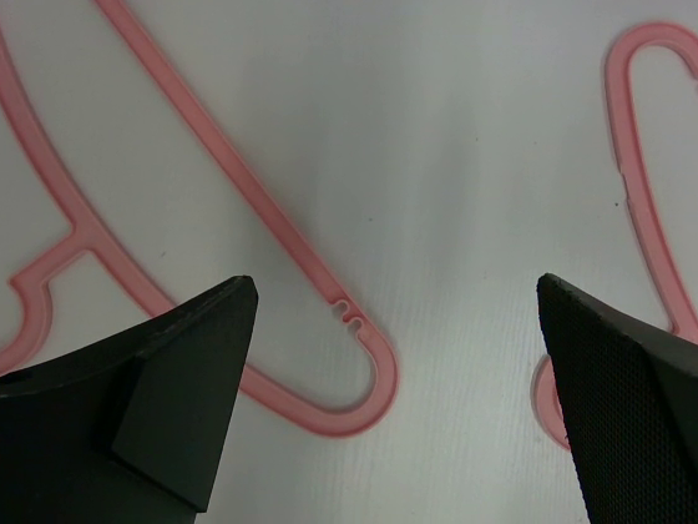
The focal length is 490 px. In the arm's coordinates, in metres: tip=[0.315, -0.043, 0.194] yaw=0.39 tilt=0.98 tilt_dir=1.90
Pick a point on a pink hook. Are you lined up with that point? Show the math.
Pink hook: pixel (90, 236)
Going straight down, the gripper lands at: (372, 283)
Gap right in the picture ≈ -0.183 m
Gap up in the picture ≈ 0.031 m
Picture right, in the arm's axes = (cos(yaw), sin(yaw)) = (cos(0.39), sin(0.39)) = (0.925, 0.380)
Picture up, in the arm's axes = (-sin(yaw), cos(yaw)) = (-0.380, 0.925)
Move = gap right × picture right + gap up × picture up = -0.183 × (0.925, 0.380) + 0.031 × (-0.380, 0.925) = (-0.181, -0.041) m
New position = tip + move = (0.315, -0.043) + (-0.181, -0.041) = (0.134, -0.084) m
Length of the move = √((-0.181)² + (-0.041)²) = 0.186 m
Lined up (within 0.02 m)? 0.186 ≥ 0.02, so no
